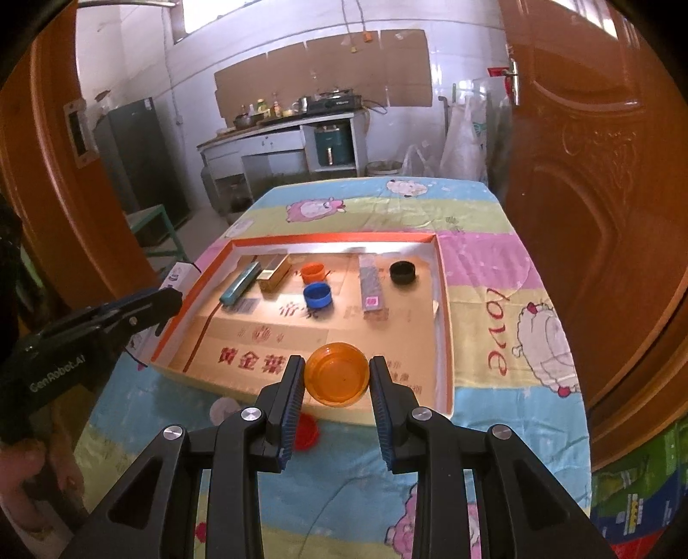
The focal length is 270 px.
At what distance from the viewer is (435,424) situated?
0.235 feet

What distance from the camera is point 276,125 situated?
1.387 m

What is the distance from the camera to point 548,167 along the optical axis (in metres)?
0.504

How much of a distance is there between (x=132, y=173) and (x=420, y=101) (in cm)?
251.4

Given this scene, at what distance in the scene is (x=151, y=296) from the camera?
131mm

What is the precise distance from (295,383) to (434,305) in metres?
0.199

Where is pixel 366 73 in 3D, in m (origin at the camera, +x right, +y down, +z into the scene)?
(0.193, -1.616, 1.435)

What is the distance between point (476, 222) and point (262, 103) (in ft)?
6.954

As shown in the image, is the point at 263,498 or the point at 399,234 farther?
the point at 399,234

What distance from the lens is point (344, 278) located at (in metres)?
0.314

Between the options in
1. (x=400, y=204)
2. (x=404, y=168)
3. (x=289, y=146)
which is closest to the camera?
(x=400, y=204)

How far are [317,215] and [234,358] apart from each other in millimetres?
311

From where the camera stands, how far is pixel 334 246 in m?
0.349

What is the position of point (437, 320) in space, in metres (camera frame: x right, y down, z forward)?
(0.096, 0.025, 0.247)

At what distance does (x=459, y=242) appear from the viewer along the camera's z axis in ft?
1.143

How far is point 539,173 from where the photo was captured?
56.7 cm

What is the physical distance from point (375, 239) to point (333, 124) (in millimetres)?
1524

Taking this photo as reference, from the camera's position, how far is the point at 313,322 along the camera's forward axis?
0.878ft

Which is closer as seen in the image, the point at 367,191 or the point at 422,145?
the point at 367,191

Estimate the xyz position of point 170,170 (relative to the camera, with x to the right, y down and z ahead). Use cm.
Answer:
(-177.2, -129.3, 214.7)

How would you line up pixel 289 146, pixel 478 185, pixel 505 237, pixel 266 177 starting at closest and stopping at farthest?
pixel 505 237
pixel 478 185
pixel 289 146
pixel 266 177

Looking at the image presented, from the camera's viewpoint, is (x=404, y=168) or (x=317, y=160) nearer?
(x=404, y=168)

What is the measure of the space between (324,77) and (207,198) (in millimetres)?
1729
